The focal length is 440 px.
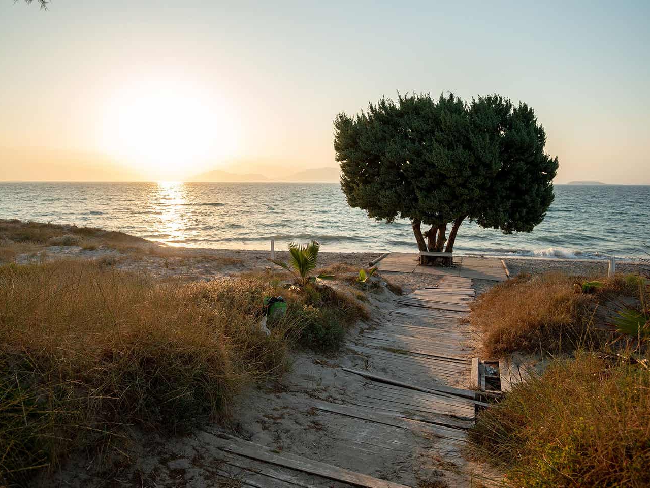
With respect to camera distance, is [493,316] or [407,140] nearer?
[493,316]

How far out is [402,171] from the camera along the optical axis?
16.6m

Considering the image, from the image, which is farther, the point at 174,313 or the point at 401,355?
the point at 401,355

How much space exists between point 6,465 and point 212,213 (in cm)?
5862

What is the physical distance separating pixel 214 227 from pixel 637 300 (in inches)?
1549

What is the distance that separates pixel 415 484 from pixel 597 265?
19490mm

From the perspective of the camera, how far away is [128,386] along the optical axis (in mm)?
4019

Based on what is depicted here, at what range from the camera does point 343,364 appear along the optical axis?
291 inches

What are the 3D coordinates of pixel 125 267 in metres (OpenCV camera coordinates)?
(-7.43, 0.86, 16.26)

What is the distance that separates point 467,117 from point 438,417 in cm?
1247

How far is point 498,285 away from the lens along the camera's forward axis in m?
12.7

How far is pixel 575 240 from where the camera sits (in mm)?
37687

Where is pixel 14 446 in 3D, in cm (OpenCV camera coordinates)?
(-222, 145, 311)

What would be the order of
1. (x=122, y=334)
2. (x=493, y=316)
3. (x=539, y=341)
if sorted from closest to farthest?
(x=122, y=334) < (x=539, y=341) < (x=493, y=316)

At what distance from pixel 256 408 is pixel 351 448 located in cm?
122

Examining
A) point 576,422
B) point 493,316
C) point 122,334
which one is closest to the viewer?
point 576,422

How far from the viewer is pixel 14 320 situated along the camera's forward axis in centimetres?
405

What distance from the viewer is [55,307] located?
4657 millimetres

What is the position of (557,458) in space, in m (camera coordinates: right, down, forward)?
(1.68, 1.55, 3.24)

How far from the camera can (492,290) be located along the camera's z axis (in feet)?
40.8

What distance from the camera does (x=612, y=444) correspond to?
9.62 ft

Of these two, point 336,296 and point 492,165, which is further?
point 492,165

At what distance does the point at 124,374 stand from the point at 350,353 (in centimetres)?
457
